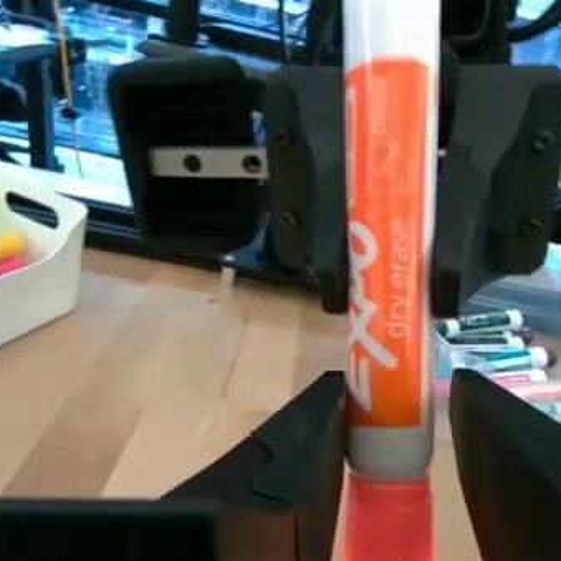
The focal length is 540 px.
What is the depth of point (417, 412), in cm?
10.0
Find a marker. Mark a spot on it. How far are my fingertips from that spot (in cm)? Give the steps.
Where the fingertips would meet: at (400, 396), depth: about 11.0 cm
Marker: at (391, 52), depth: about 9.1 cm
Ahead = object depth - fingertip depth = 9.1 - 11.0 = -1.9 cm
Right of the fingertips: about -0.3 cm
Down from the fingertips: about -6.2 cm
Distance = sqrt(ahead^2 + right^2 + down^2) = sqrt((-1.9)^2 + (-0.3)^2 + (-6.2)^2) = 6.5 cm
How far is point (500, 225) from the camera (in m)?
0.157
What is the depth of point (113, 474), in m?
0.302
